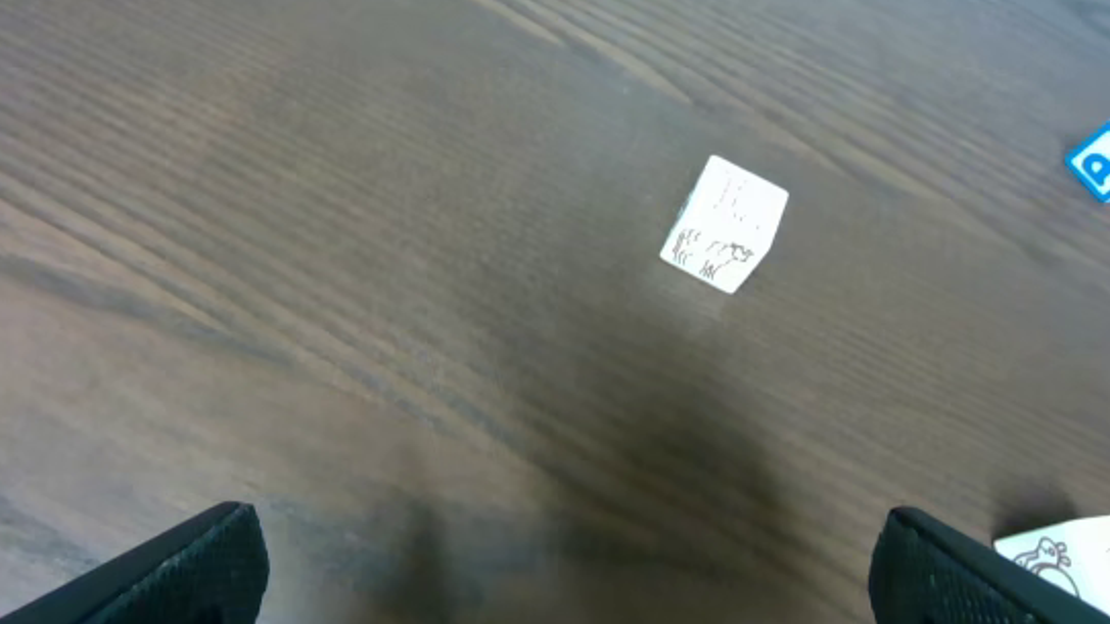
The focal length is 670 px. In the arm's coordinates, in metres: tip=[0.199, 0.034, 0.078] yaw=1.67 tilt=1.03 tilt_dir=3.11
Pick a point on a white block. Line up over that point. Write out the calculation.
White block: at (728, 221)
Where the gripper would land: (480, 617)
Offset right in the picture ≈ 0.069 m
Offset up in the picture ≈ 0.117 m
Picture right, in the arm's axes = (cos(yaw), sin(yaw)) = (cos(1.67), sin(1.67)) = (-0.099, 0.995)
Picture up, in the arm's axes = (-sin(yaw), cos(yaw)) = (-0.995, -0.099)
Move = offset right × picture right + offset up × picture up = 0.069 × (-0.099, 0.995) + 0.117 × (-0.995, -0.099) = (-0.123, 0.057) m
Target = tip + move = (0.199, 0.034) + (-0.123, 0.057) = (0.076, 0.091) m
Length of the move = √((-0.123)² + 0.057²) = 0.136 m
Lined up before the move (within 0.02 m)? 0.136 ≥ 0.02, so no
